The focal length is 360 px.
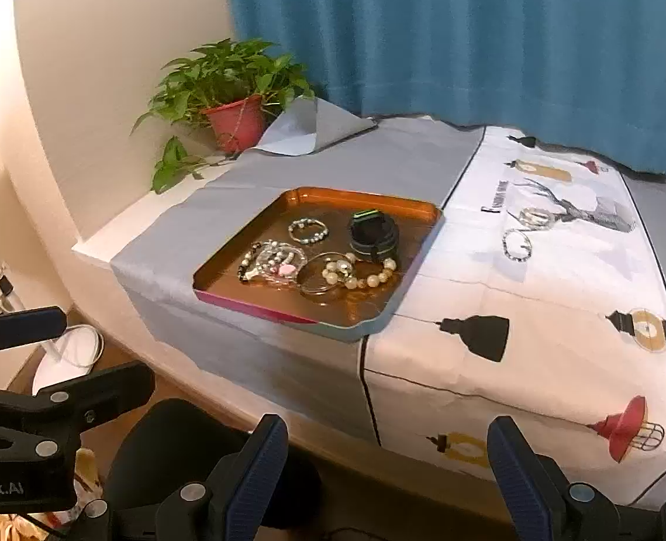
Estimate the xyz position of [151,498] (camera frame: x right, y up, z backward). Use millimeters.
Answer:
(-161, -179, -229)

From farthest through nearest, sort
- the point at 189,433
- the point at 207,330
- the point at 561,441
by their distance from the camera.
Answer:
the point at 207,330, the point at 189,433, the point at 561,441

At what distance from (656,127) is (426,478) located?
2.689 feet

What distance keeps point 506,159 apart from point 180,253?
1.985ft

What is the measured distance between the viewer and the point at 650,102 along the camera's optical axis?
429 millimetres

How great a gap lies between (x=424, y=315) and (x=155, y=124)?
80.6 cm

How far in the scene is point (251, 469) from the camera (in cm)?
8.3

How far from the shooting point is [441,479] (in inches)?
20.72

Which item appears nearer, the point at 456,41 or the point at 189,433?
the point at 189,433

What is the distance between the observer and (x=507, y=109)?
2.325 feet

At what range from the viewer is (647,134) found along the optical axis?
0.466 m

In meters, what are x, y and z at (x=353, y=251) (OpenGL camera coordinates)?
(0.023, 0.022, -0.414)

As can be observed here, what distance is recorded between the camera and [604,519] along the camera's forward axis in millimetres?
47

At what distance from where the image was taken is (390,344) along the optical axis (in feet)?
1.020

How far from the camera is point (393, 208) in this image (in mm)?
503

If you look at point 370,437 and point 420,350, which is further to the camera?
point 370,437

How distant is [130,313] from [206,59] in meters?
0.620

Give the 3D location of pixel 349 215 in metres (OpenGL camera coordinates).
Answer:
(0.022, 0.079, -0.513)

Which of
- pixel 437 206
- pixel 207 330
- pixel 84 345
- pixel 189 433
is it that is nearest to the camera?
pixel 189 433

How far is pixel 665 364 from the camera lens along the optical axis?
0.223 meters

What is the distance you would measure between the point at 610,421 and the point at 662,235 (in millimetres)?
379

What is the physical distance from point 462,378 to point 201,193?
2.048ft

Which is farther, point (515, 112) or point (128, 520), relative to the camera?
point (515, 112)
